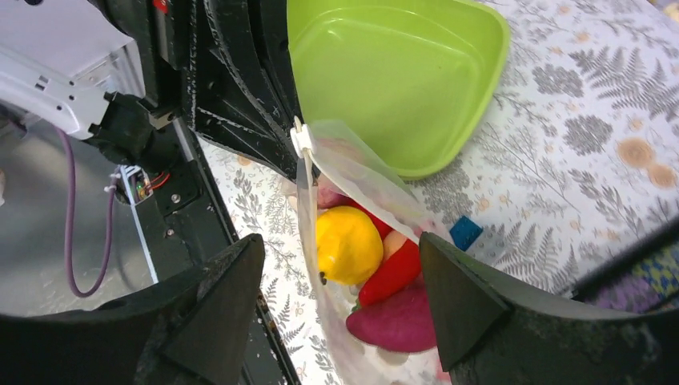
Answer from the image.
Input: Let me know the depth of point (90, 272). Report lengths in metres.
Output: Roughly 0.547 metres.
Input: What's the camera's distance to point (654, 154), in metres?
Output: That's 0.438 metres.
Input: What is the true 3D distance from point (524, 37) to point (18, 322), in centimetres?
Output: 63.9 centimetres
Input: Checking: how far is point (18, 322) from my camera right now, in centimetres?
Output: 4.1 centimetres.
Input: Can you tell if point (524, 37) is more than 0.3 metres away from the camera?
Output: Yes
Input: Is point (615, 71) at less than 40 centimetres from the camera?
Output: No
